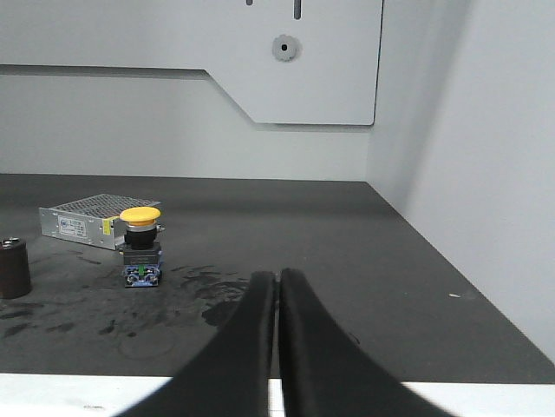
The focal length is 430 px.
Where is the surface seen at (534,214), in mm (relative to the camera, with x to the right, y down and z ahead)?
(218, 16, 369)

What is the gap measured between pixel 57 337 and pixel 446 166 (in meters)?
0.464

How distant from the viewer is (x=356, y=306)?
411 mm

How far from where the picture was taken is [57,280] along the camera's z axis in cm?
45.4

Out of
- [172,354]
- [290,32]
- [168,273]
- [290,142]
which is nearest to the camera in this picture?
[172,354]

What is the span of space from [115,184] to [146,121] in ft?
0.538

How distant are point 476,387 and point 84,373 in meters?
0.260

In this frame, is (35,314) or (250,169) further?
(250,169)

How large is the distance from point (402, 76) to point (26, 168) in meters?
0.844

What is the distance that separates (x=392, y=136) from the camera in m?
0.786

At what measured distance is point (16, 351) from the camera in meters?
0.330

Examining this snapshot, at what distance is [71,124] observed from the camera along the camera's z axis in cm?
97.1

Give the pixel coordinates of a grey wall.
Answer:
(485, 156)

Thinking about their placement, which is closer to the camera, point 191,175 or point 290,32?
point 290,32

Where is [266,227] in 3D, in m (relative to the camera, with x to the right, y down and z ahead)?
(-0.016, 0.049, 0.647)

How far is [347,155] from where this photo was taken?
0.990 m

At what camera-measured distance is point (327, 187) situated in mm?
920

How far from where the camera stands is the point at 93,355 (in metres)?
0.328
